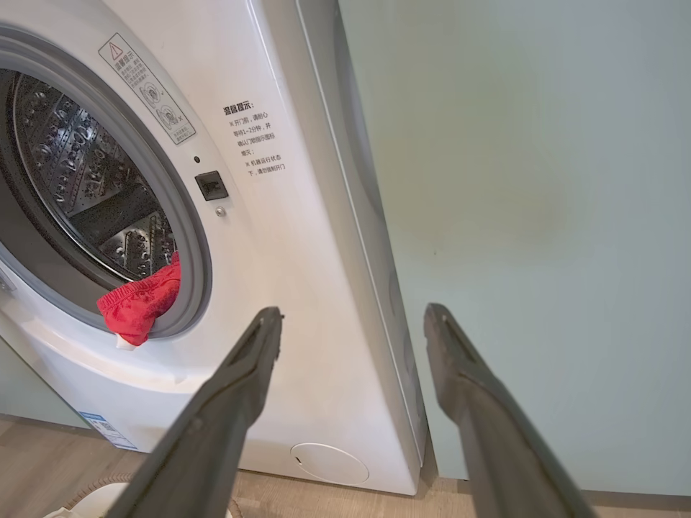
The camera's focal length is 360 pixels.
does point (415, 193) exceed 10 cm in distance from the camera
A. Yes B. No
A
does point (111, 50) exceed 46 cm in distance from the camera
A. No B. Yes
A
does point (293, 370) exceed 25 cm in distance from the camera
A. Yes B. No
A
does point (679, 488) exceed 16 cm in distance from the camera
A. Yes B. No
A
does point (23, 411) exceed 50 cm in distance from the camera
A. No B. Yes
B
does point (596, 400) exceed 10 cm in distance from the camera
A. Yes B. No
A
